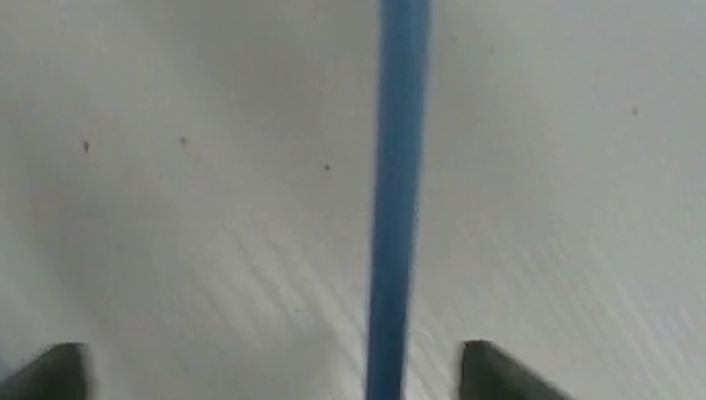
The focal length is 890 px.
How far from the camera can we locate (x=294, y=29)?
0.655 feet

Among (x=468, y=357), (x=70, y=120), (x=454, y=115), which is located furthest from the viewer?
(x=454, y=115)

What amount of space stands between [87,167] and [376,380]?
78mm

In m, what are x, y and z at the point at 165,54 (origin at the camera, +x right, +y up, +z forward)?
(-0.041, 0.031, 0.191)

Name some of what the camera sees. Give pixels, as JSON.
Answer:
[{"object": "hanger wire", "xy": [399, 169]}]

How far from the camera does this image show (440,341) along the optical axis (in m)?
0.20

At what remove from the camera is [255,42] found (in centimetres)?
19.7

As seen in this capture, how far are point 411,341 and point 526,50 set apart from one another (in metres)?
0.07

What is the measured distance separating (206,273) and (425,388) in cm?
5.5

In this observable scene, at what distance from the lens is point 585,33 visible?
0.22m

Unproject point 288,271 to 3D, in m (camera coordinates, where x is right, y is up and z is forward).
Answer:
(-0.014, -0.016, 0.193)

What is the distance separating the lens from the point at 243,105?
195 millimetres

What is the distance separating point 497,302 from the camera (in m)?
0.20

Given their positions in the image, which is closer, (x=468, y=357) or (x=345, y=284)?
(x=468, y=357)

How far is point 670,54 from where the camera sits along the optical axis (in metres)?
0.22

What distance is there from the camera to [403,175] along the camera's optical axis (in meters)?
0.20

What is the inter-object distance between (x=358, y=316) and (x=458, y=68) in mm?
62
